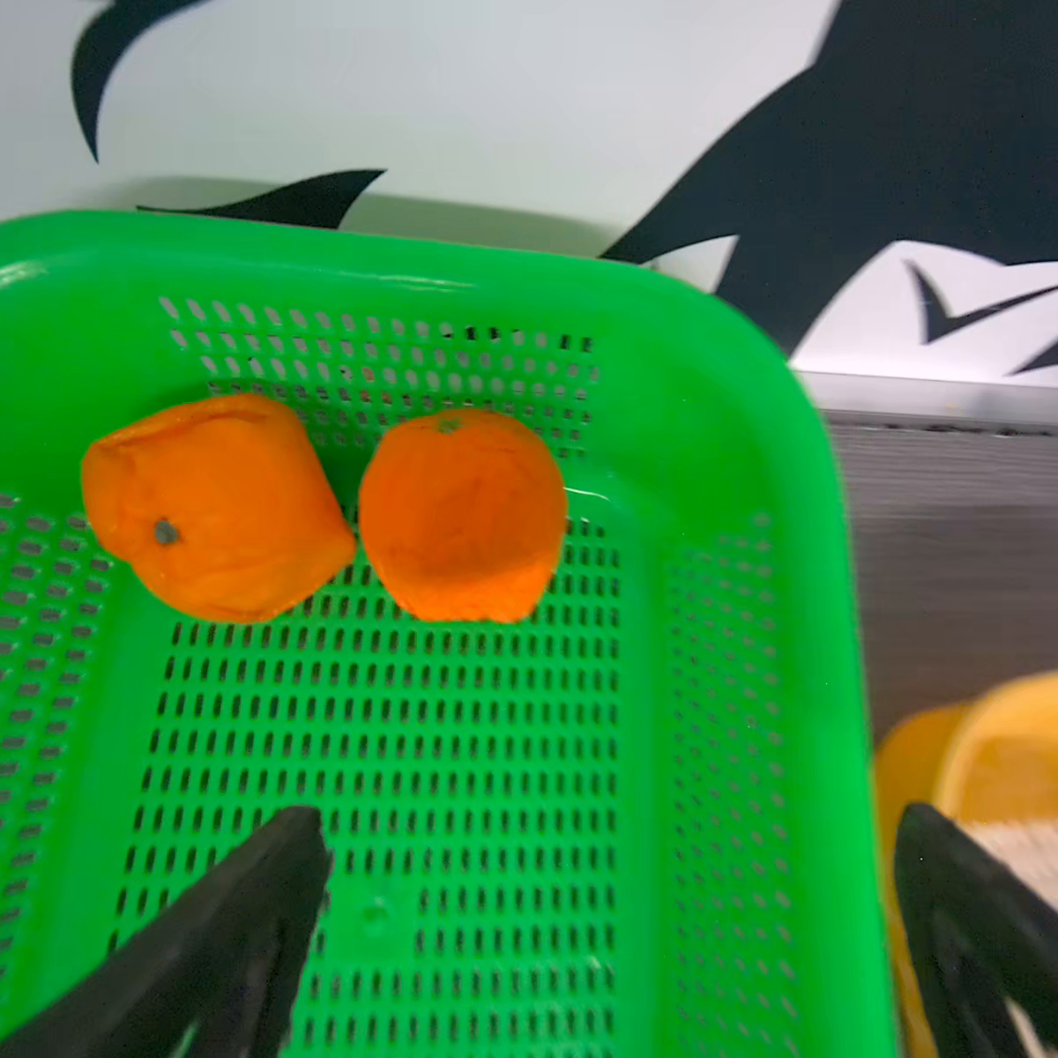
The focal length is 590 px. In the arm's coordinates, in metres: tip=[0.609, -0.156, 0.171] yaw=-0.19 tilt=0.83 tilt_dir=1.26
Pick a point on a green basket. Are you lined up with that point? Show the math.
Green basket: at (730, 585)
Going straight down, the gripper lands at: (546, 787)
Error right in the picture: about 0.053 m
Error up in the picture: about 0.057 m
Picture right, in the arm's axes = (cos(yaw), sin(yaw)) = (cos(-0.19), sin(-0.19)) = (0.982, -0.189)
Picture up, in the arm's axes = (-sin(yaw), cos(yaw)) = (0.189, 0.982)
Move = error right * picture right + error up * picture up = 0.053 * (0.982, -0.189) + 0.057 * (0.189, 0.982) = (0.063, 0.046) m
New position = tip + move = (0.609, -0.156) + (0.063, 0.046) = (0.672, -0.110) m
Distance to move = sqrt(0.063^2 + 0.046^2) = 0.078 m
Lined up (within 0.02 m)? 0.078 >= 0.02, so no
